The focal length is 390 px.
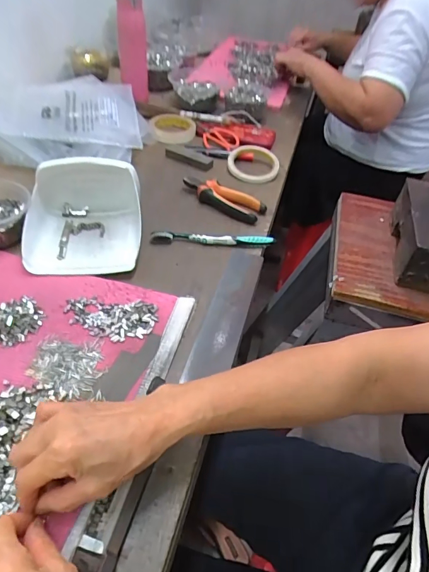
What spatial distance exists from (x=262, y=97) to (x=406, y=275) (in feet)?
1.865

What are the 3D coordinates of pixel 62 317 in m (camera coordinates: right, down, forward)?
(-0.179, 0.037, 0.461)

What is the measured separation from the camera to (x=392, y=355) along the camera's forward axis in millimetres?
344

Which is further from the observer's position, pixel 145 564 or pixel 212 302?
pixel 212 302

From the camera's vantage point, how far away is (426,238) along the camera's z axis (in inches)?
22.86

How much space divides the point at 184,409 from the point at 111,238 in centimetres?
33.2

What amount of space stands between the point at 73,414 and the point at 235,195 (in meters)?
0.473

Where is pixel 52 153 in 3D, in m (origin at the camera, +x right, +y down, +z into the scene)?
(-0.297, -0.242, 0.721)

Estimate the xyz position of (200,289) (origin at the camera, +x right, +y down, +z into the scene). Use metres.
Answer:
(-0.019, 0.005, 0.532)

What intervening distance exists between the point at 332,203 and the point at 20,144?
2.977 feet

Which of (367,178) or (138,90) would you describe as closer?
(138,90)

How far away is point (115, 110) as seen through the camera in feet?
2.681

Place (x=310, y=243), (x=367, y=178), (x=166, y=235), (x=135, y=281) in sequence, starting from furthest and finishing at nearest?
(x=310, y=243) → (x=367, y=178) → (x=166, y=235) → (x=135, y=281)

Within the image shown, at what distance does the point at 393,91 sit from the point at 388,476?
2.777 ft

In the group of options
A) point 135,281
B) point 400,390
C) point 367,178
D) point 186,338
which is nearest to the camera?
point 400,390

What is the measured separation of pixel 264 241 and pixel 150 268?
0.584 ft

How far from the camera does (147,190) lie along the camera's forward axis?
0.700 meters

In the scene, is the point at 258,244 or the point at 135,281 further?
the point at 258,244

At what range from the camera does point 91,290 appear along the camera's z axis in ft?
1.625

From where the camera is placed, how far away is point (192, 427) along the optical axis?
0.320m

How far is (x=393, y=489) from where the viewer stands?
1.556 feet

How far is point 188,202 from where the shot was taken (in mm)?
676

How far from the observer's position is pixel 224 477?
0.462 meters
